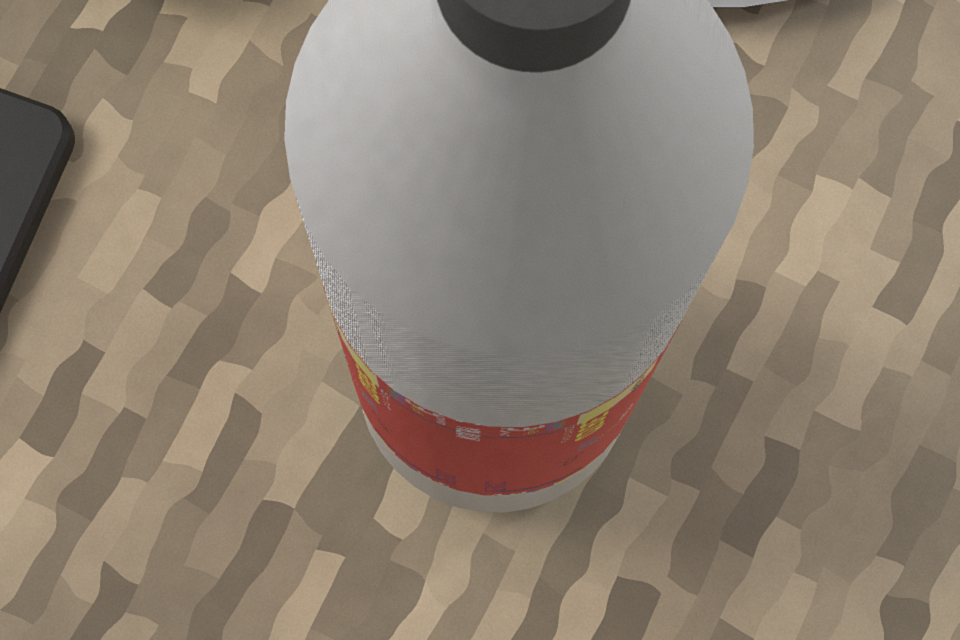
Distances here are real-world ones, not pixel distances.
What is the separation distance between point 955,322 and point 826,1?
0.12 m

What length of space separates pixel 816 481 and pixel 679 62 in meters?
0.28

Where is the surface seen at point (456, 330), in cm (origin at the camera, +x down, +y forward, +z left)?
(0.2, 30.2, 0.4)

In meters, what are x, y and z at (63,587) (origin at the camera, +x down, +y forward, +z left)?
(0.083, 0.524, 0.130)

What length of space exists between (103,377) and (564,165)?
303mm

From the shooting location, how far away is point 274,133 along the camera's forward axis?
56.0 cm

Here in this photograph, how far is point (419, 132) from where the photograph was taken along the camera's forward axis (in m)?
0.27

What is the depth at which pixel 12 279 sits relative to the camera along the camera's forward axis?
543 millimetres

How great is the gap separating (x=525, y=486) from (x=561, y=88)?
236 millimetres

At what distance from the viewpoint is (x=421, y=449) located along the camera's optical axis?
44.5 centimetres

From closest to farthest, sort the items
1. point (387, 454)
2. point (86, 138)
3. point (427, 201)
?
point (427, 201), point (387, 454), point (86, 138)

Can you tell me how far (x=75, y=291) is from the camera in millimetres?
546

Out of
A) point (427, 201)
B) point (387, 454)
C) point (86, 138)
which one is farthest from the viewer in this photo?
point (86, 138)

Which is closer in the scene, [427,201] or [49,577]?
[427,201]

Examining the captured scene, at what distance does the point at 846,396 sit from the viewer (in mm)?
541

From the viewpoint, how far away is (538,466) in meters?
0.44

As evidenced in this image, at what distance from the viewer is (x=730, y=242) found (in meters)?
0.55

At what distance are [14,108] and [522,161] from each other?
323 millimetres

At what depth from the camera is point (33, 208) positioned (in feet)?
1.78

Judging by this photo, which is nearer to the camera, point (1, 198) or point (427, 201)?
point (427, 201)

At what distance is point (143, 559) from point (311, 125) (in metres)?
0.26

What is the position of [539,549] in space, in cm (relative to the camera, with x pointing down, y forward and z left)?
(7.2, 52.8, -1.9)
